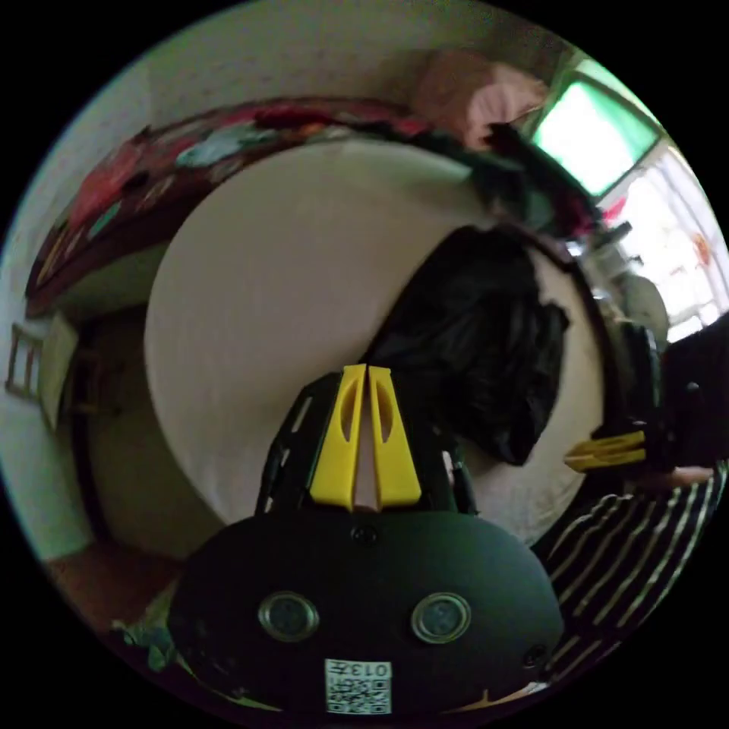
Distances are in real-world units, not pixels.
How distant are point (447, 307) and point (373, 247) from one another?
5.32 inches

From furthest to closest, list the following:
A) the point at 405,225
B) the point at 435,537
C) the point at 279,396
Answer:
the point at 405,225, the point at 279,396, the point at 435,537

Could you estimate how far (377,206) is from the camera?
311mm

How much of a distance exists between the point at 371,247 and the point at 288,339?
7.05 inches

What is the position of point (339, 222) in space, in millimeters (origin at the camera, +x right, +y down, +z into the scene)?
(-43, -227, 282)

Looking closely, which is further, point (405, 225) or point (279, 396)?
point (405, 225)

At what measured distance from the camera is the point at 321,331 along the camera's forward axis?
23.1 cm

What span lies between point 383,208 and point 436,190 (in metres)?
0.193

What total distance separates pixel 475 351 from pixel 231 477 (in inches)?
12.72

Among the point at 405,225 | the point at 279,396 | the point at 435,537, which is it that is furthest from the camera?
the point at 405,225

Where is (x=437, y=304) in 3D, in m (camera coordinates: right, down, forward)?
(0.091, -0.085, 0.265)

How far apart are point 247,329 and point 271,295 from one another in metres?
0.050

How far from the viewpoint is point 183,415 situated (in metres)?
0.177

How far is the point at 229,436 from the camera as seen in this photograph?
184mm

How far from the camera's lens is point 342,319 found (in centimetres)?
24.0

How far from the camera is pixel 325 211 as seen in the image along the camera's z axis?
0.283 meters

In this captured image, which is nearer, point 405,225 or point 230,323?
point 230,323

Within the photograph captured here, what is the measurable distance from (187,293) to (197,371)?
4.43 inches

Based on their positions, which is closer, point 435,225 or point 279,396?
point 279,396

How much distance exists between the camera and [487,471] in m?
0.233

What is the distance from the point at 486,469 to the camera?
0.233 metres

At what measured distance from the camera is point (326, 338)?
0.230m

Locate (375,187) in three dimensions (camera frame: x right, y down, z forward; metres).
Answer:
(0.015, -0.354, 0.328)
